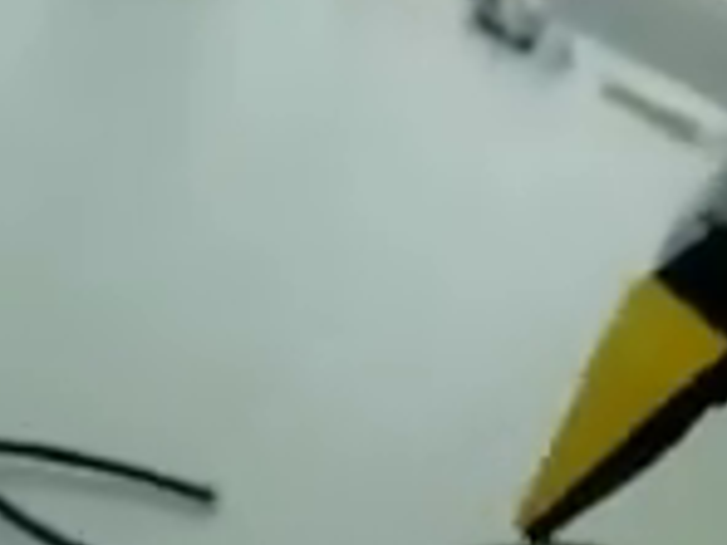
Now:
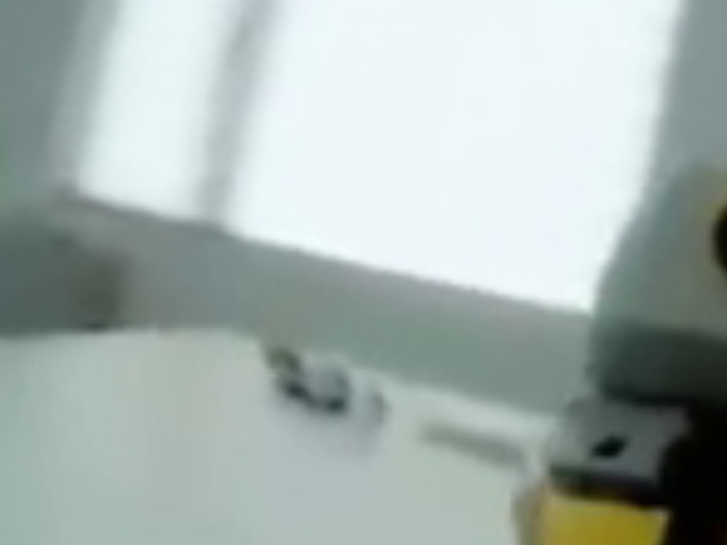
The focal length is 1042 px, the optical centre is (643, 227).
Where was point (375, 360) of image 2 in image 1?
[572, 16]
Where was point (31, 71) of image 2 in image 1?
out of view
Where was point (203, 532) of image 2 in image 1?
[376, 125]
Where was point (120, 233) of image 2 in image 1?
out of view
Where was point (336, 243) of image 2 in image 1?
out of view
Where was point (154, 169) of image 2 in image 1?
out of view
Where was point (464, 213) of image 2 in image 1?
out of view
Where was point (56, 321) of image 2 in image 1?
out of view
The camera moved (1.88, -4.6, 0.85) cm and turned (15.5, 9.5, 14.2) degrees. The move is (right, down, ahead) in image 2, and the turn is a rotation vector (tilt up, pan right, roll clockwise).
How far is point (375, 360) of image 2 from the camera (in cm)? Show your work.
Same point in image 1: (572, 16)
Lens distortion: too large to triangulate
Estimated depth ≈ 251.4 cm
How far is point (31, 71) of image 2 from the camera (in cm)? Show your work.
Same point in image 1: out of view, so can't triangulate
Estimated depth ≈ 264.6 cm
